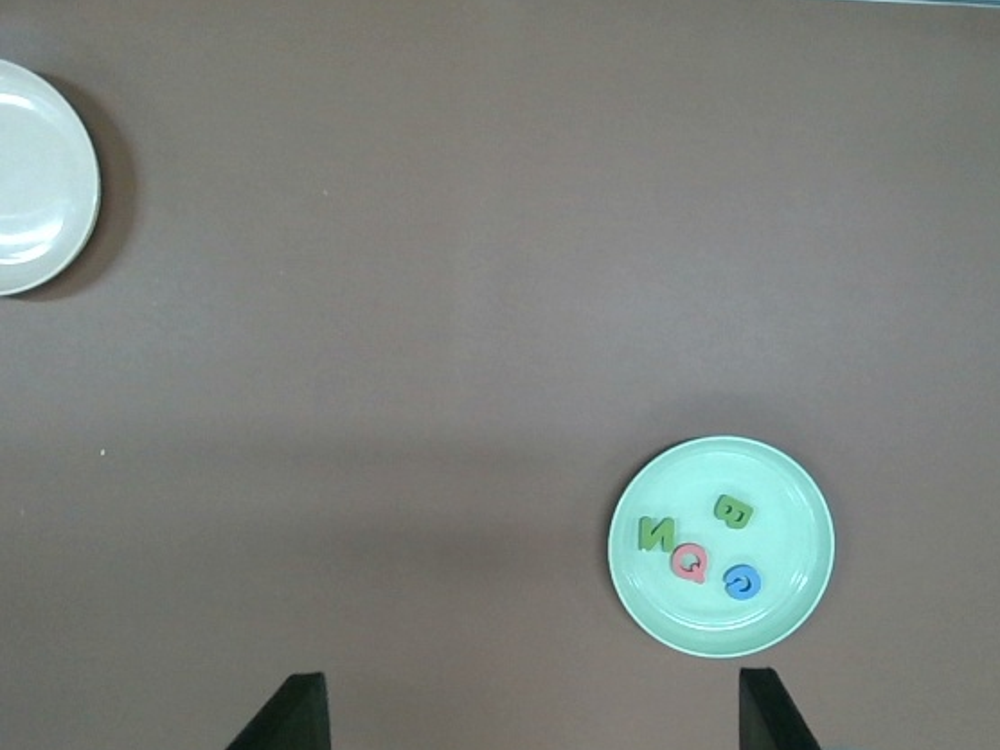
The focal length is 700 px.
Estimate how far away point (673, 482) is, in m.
0.624
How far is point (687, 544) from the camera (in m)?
0.627
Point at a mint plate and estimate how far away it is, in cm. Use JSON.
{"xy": [790, 616], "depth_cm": 61.9}
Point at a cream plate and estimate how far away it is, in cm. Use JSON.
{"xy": [36, 177], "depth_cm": 59.6}
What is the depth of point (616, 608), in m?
0.637
